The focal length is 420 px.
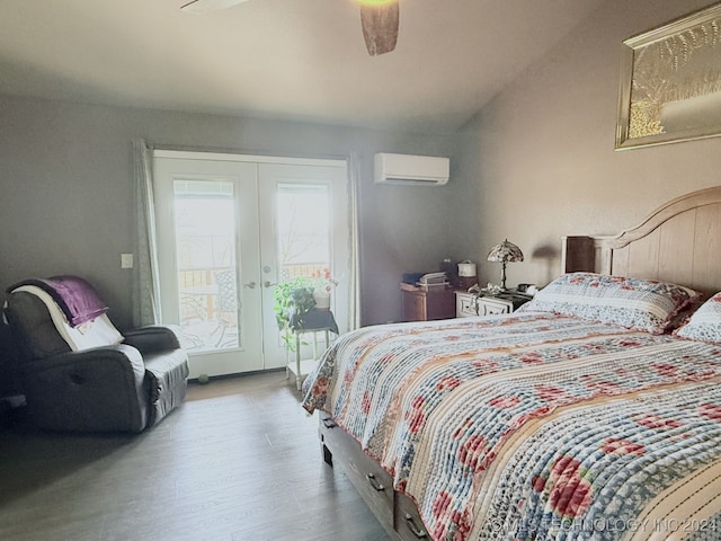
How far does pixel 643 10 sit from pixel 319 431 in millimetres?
3356

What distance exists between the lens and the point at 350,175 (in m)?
4.07

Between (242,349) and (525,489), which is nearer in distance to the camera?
(525,489)

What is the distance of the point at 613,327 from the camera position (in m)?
2.27

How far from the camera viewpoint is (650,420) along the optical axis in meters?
1.10

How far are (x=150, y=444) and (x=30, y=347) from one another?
0.99m

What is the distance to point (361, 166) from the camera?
420 centimetres

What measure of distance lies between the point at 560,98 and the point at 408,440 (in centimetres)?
307

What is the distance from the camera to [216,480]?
2264 millimetres

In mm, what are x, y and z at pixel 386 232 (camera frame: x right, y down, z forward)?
(273, -389, 4367)

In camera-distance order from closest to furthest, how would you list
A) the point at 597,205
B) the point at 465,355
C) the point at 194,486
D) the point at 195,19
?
the point at 465,355, the point at 194,486, the point at 195,19, the point at 597,205

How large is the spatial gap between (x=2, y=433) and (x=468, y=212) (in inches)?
166

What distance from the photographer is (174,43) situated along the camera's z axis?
283 centimetres

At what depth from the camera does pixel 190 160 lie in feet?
11.8

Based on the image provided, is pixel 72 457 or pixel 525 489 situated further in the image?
pixel 72 457

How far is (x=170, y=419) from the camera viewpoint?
9.89 feet

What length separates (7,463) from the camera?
2.42 m

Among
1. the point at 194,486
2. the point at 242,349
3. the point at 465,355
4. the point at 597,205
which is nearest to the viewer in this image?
the point at 465,355

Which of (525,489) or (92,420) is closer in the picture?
(525,489)

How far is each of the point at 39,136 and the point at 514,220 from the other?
3.94 meters

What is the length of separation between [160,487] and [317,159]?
9.44 feet

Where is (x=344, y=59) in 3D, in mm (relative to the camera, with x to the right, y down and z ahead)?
(-123, -1594, 3199)

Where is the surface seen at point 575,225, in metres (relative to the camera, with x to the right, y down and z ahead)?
(1.67, -0.35, 3.30)
